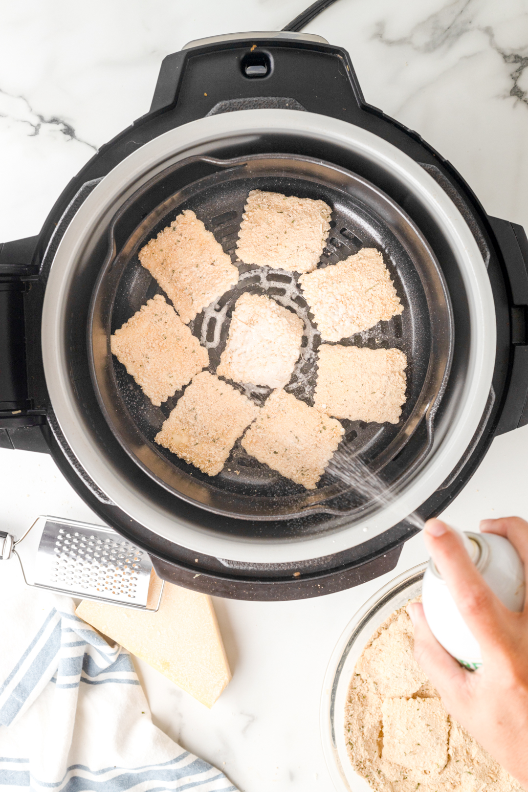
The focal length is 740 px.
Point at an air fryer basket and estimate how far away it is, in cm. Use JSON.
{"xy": [211, 325], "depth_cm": 47.2}
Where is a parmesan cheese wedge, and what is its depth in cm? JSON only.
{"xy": [170, 637], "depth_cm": 50.0}
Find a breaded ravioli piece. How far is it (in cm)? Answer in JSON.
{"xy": [188, 264], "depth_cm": 46.3}
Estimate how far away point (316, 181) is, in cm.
45.5
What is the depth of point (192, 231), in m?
0.46
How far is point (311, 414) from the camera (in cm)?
46.8
